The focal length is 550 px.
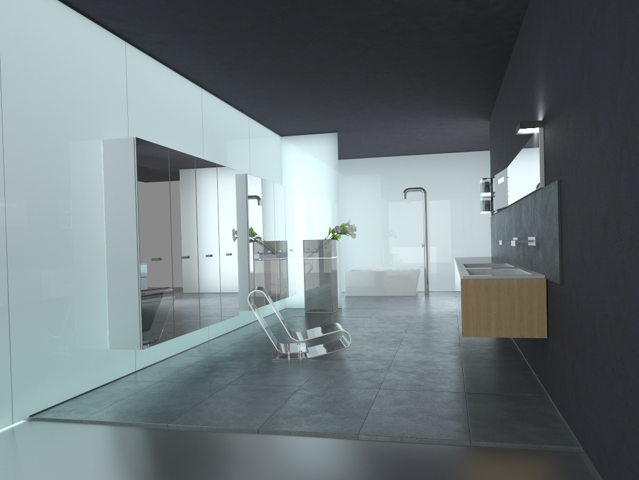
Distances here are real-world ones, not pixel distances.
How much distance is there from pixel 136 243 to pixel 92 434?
2.10 m

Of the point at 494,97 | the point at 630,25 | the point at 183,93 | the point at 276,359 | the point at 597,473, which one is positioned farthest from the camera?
the point at 494,97

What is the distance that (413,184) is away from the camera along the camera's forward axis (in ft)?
50.1

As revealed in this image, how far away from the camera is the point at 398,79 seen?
810cm

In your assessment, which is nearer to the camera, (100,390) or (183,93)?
(100,390)

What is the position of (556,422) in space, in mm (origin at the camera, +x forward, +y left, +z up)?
(4249, -1823, -1309)

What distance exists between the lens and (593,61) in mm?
3209

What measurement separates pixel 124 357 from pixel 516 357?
178 inches

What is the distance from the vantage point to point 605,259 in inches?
120

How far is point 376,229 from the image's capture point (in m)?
15.5

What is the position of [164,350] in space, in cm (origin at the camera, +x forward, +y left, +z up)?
(701, 196, -125)

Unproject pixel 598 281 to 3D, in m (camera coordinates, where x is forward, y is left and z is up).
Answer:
(3.21, -1.62, -0.17)

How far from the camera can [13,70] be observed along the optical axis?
15.3 feet

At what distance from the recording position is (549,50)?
15.0ft

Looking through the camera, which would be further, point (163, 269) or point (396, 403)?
point (163, 269)

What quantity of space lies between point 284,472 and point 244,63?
5.41 m

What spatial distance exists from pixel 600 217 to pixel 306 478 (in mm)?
2322

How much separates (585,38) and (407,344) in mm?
4981

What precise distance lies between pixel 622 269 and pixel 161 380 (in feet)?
15.4

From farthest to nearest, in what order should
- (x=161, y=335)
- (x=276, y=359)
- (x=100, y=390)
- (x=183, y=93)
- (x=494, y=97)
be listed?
(x=494, y=97)
(x=183, y=93)
(x=276, y=359)
(x=161, y=335)
(x=100, y=390)

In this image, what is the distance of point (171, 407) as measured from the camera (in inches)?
194

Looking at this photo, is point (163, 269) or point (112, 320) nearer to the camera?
point (112, 320)

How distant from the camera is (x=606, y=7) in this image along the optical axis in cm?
294
